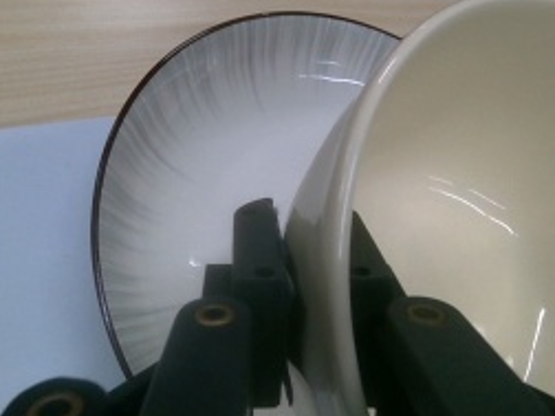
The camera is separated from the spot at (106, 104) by 0.200m.
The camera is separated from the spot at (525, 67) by 0.109m.
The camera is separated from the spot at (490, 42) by 0.104m.
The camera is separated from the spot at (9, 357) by 0.134m.
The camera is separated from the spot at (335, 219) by 0.071m.
